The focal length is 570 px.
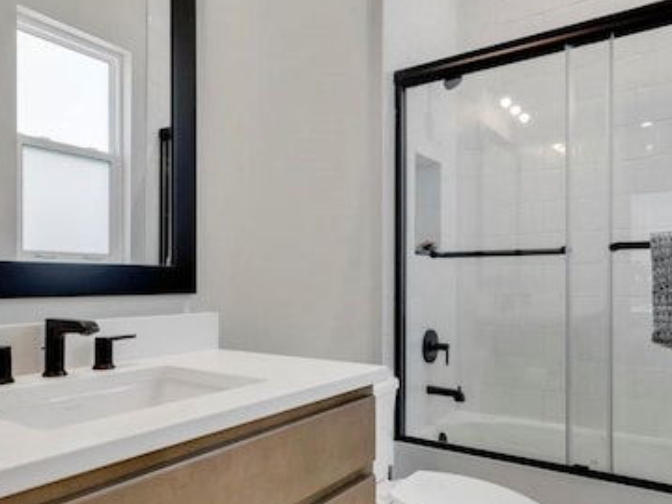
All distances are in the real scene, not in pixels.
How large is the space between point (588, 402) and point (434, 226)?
0.93 meters

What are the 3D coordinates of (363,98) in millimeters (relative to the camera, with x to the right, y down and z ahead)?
(95, -559, 2134)

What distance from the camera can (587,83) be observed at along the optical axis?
2.35 m

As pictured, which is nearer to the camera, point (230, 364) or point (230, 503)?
point (230, 503)

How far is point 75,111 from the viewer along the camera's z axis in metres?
1.17

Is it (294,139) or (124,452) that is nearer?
(124,452)

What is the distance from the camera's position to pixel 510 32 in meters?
2.80

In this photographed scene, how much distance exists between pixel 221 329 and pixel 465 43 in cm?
213

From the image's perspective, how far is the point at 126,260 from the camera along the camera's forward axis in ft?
4.05

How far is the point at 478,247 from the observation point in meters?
2.62

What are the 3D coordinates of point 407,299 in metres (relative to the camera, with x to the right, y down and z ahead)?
(0.28, 0.19, 2.27)

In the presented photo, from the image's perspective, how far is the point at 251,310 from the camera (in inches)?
60.1

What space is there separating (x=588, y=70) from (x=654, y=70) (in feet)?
0.89

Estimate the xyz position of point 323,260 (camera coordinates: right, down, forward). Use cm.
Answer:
(-4, 3, 184)

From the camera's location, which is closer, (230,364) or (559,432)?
(230,364)

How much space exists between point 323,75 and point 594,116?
1209 millimetres

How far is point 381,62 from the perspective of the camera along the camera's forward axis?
2188mm

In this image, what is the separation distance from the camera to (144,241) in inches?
50.2

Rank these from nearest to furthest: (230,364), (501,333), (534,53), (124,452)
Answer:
(124,452) → (230,364) → (534,53) → (501,333)

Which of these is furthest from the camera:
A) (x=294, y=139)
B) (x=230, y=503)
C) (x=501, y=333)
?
(x=501, y=333)

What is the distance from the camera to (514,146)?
258cm

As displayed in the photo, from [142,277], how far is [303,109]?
2.60 feet

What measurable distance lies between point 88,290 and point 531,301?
188cm
